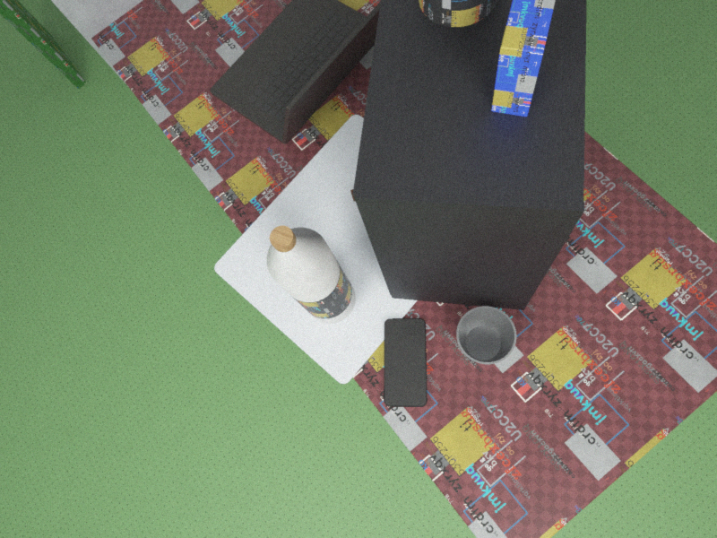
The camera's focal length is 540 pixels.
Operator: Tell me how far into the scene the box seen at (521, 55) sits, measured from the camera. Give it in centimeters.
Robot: 46.9
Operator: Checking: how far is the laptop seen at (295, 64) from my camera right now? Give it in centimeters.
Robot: 110.7
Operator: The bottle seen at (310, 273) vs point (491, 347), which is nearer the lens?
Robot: bottle seen at (310, 273)
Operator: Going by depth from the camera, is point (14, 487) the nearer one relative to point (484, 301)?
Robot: no
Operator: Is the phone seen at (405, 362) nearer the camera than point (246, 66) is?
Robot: yes
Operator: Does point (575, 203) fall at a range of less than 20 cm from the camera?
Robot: no
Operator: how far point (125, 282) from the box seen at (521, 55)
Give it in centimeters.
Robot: 176.9
